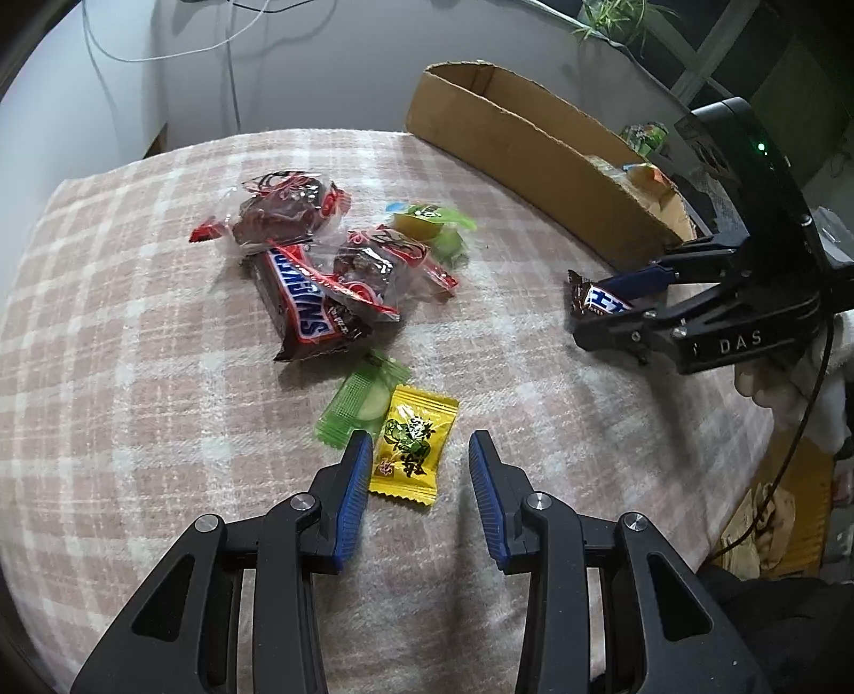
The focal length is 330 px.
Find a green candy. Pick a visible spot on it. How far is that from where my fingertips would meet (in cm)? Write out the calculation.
Where the fingertips would meet: pixel (420, 440), depth ≈ 13.1 cm
Green candy: pixel (358, 403), depth ≈ 13.1 cm
Forward = object depth − fingertip depth = 13.1 − 13.1 = 0.0 cm
Right of the fingertips ≈ -2.5 cm
Down from the fingertips ≈ -1.5 cm
Distance = √(forward² + right² + down²) = √(0.0² + (-2.5)² + (-1.5)²) = 2.9 cm
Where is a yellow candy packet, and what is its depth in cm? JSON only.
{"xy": [411, 446], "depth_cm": 12.3}
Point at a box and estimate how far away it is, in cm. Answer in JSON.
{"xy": [534, 144], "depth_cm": 18.4}
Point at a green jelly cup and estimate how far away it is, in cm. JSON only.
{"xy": [433, 227], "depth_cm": 15.9}
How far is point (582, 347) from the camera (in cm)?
17.3
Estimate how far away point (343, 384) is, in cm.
13.3
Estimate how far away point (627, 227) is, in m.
0.191
